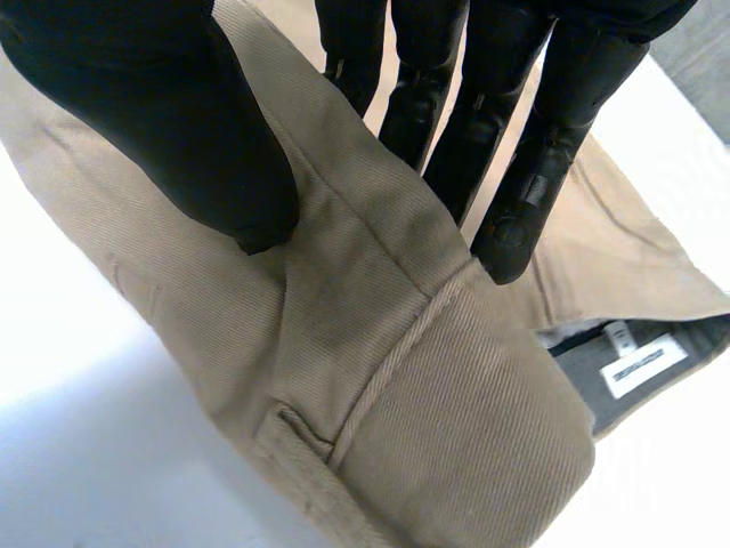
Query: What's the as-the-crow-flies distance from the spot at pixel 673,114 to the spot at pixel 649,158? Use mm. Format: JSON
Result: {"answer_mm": 181}
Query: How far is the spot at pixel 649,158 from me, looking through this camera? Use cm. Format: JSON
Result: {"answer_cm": 43.1}
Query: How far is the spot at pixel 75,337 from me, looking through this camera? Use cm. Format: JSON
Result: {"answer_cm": 14.7}
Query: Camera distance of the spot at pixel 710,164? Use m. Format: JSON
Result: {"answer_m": 0.520}
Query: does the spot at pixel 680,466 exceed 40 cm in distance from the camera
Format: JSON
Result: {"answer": false}
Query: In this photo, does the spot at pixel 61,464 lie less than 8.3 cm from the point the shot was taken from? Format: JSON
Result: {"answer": false}
